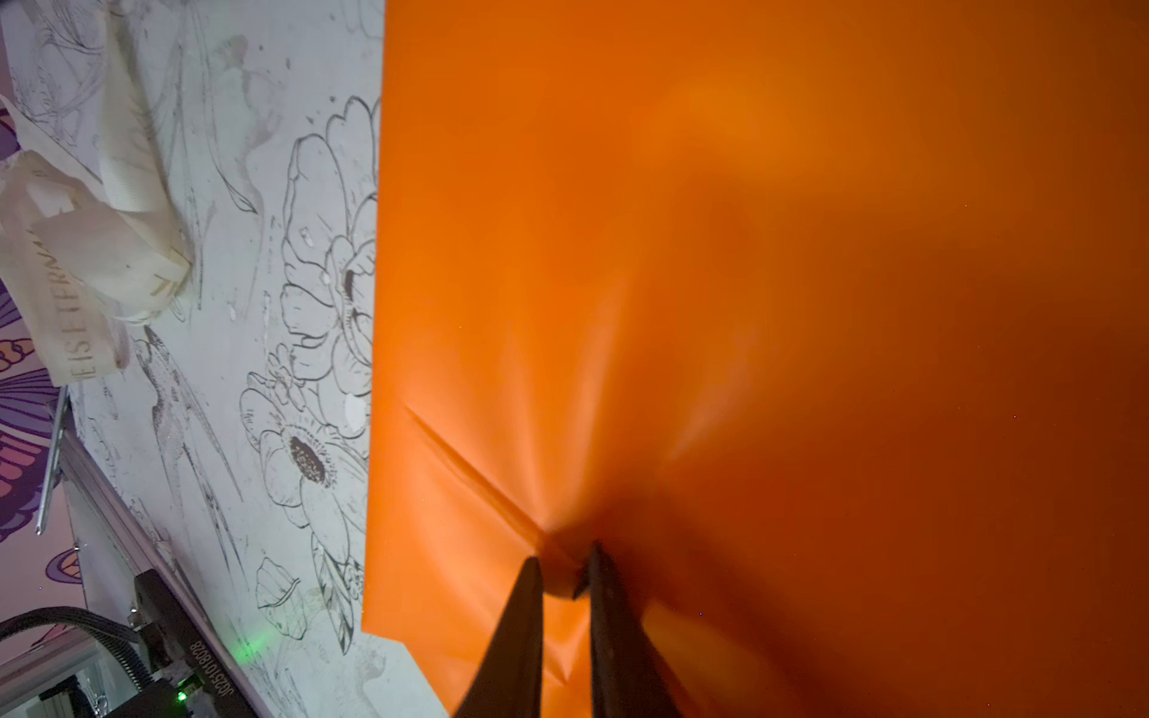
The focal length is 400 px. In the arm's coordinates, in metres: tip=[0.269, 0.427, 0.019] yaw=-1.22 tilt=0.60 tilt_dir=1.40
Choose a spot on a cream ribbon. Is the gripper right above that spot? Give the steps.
Cream ribbon: at (94, 249)
Where the gripper would land: (559, 580)
Gap right in the image ≈ -0.197 m
Gap up in the image ≈ 0.074 m
Image right, in the arm's axes = (cos(yaw), sin(yaw)) = (cos(-1.22), sin(-1.22)) = (0.344, -0.939)
Image up, in the arm's axes = (-sin(yaw), cos(yaw)) = (0.939, 0.344)
Move = gap right * image right + gap up * image up = -0.197 * (0.344, -0.939) + 0.074 * (0.939, 0.344) = (0.002, 0.210) m
New position = tip + move = (0.269, 0.427) + (0.002, 0.210) = (0.271, 0.637) m
Distance to move = sqrt(0.002^2 + 0.210^2) = 0.210 m
Lined up (within 0.02 m)? 0.210 >= 0.02, so no
